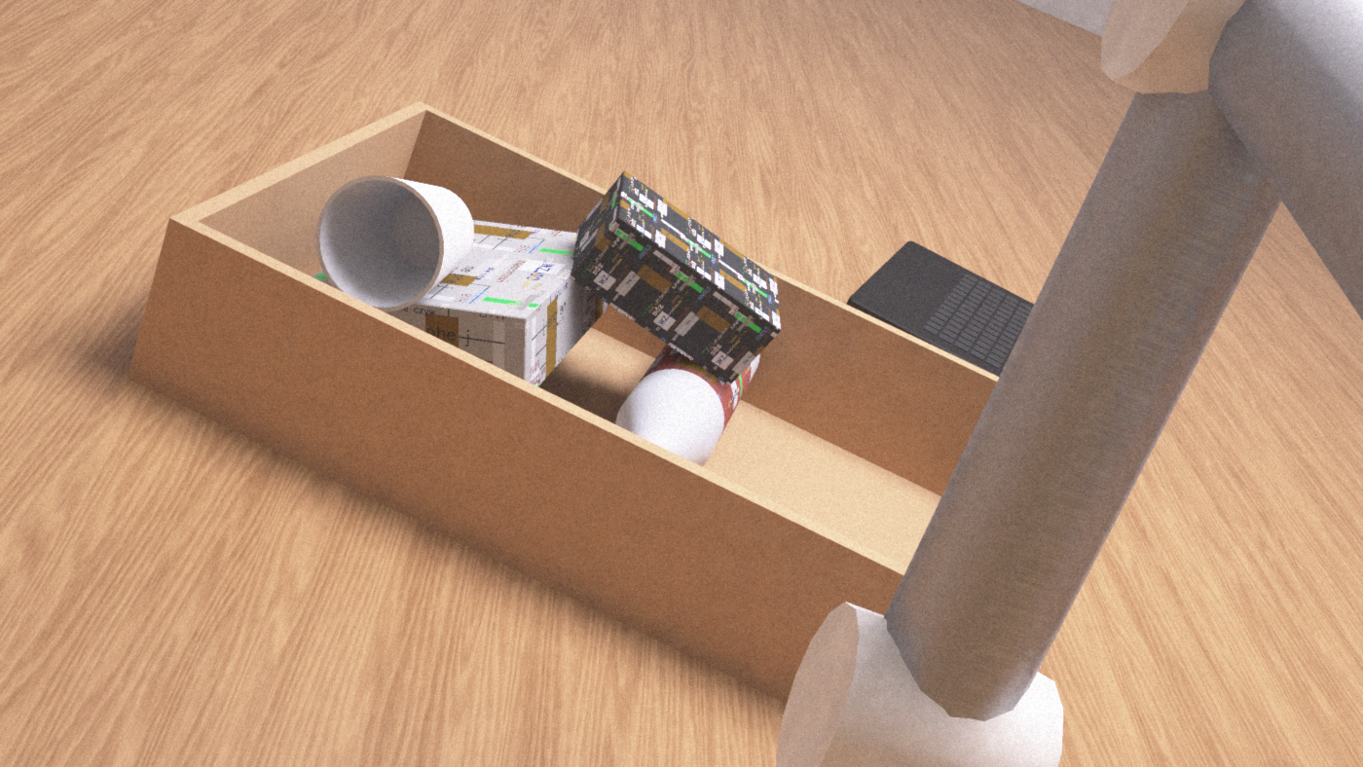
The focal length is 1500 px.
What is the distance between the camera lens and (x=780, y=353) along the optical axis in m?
1.286

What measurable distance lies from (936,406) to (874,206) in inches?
30.47

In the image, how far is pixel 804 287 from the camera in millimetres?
1266

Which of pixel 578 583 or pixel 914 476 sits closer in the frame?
pixel 578 583

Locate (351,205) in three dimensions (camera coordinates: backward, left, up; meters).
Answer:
(-1.020, 0.225, 0.121)

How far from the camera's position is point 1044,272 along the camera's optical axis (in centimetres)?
204.7

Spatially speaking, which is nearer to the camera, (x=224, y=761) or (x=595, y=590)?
(x=224, y=761)

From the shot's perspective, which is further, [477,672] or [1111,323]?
[477,672]

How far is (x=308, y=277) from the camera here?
934 millimetres

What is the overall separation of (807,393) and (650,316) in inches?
8.92

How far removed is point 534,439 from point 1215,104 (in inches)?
18.71

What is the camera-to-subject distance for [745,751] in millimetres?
895

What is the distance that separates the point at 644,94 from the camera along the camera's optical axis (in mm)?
2033

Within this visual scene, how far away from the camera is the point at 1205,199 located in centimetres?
59.6

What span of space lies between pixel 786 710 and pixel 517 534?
0.277 meters

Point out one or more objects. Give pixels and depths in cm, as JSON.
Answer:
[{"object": "box", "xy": [676, 278], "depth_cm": 110.2}]

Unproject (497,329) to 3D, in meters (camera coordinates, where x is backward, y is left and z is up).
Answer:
(-1.022, 0.126, 0.037)

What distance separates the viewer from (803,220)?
1.829m
